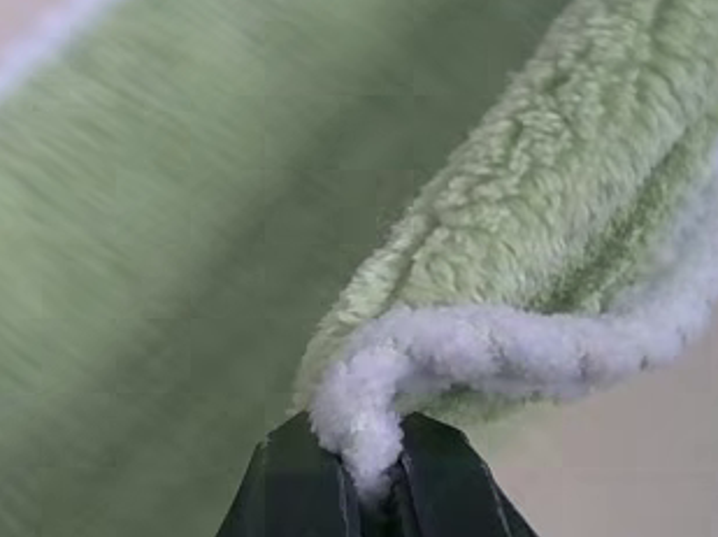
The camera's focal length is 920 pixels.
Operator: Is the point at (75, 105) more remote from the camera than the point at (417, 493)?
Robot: Yes
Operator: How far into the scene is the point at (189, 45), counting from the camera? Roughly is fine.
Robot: It's roughly 18 centimetres from the lens.
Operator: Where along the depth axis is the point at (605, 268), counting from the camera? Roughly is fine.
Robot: That's 10 centimetres.
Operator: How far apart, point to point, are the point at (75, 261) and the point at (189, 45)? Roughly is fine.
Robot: Roughly 5 centimetres in a straight line.
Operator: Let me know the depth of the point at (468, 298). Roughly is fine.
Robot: 9 centimetres.
